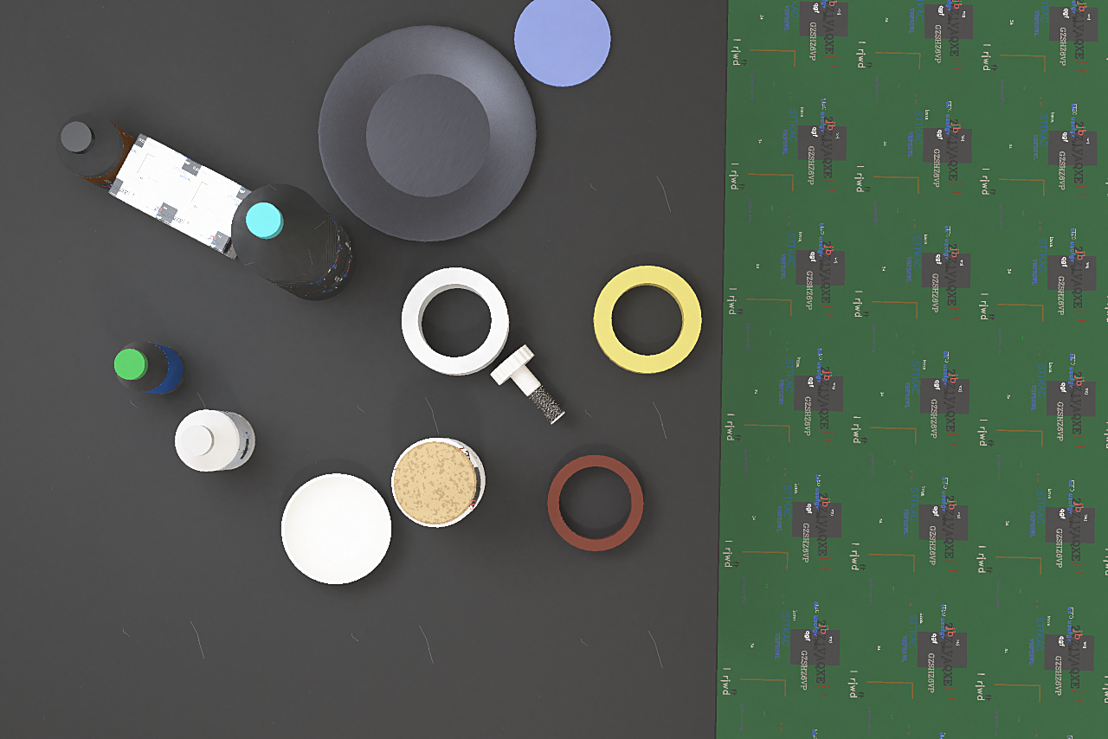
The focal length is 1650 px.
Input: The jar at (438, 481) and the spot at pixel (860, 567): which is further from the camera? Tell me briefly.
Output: The spot at pixel (860, 567), by depth.
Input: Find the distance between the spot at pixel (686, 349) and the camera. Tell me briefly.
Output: 1.71 meters or so.
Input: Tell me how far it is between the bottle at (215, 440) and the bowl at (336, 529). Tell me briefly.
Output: Approximately 0.18 meters.
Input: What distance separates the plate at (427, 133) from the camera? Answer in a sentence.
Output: It's 1.74 meters away.
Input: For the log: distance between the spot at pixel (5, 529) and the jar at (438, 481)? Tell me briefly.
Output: About 0.48 meters.
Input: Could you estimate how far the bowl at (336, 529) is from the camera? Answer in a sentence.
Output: It's about 1.72 meters away.
